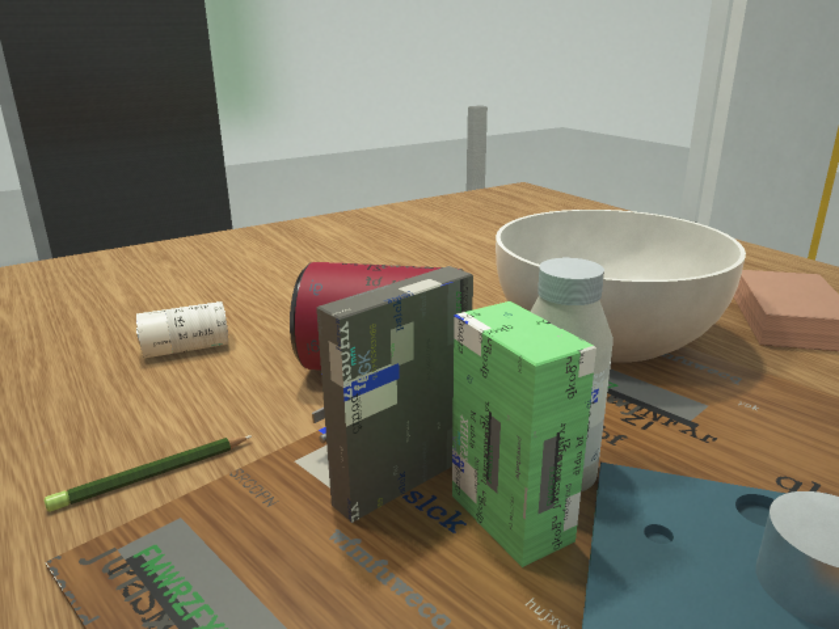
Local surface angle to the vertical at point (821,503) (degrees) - 90 deg
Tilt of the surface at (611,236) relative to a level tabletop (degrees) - 82 deg
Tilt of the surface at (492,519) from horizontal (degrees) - 90 deg
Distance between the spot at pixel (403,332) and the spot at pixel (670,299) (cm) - 19.7 cm
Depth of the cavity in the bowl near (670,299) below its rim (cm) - 7.0 cm
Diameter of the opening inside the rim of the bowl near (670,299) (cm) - 16.8 cm
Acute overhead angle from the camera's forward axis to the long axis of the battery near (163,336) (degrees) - 68 deg
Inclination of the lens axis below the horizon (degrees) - 24 deg
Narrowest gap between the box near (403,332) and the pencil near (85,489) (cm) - 8.1 cm
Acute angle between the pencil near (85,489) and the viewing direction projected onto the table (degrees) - 56 deg
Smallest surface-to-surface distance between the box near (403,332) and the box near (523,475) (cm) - 1.8 cm
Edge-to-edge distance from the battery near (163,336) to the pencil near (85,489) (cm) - 12.6 cm
